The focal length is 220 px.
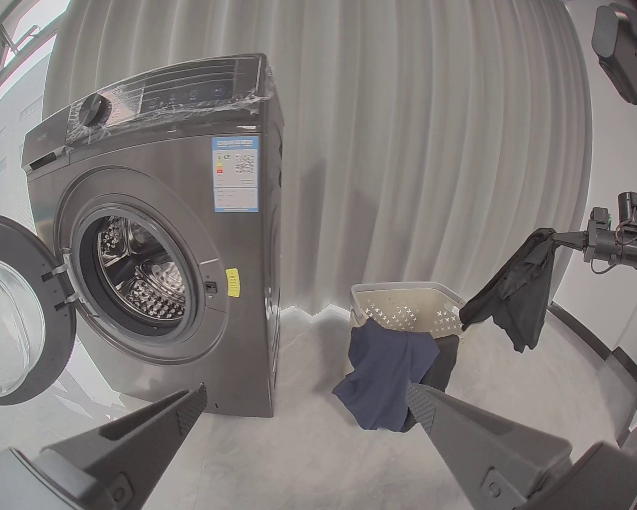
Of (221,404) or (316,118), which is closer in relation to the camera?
(221,404)

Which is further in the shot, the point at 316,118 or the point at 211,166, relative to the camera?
the point at 316,118

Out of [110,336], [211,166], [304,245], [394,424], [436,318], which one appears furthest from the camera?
[304,245]

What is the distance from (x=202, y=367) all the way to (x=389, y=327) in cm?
63.4

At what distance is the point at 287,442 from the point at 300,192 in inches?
34.95

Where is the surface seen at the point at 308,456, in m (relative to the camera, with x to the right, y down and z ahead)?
(-0.016, 0.537, 0.427)

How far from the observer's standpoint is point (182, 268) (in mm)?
330

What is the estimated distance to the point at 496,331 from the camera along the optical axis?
39.78 inches

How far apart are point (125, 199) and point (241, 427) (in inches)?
25.48

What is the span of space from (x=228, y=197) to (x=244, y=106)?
5.00 inches

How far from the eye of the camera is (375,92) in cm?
73.1

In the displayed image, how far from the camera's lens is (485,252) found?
1.063 metres

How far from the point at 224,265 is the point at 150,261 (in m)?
0.513

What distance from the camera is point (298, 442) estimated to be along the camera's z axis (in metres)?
0.464

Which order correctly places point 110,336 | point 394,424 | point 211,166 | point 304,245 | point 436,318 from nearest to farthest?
1. point 211,166
2. point 110,336
3. point 394,424
4. point 436,318
5. point 304,245

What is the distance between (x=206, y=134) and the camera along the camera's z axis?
10.21 inches

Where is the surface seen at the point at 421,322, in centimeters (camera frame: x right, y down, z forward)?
(40.4, 25.2, 76.4)

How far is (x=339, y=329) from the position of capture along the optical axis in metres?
0.981

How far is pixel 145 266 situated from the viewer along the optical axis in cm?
61.4

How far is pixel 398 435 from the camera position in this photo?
0.494 metres

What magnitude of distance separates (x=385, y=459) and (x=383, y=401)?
0.221 meters

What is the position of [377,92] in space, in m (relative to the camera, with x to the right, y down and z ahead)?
(0.235, -0.638, 0.725)

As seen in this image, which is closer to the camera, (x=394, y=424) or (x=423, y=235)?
(x=394, y=424)
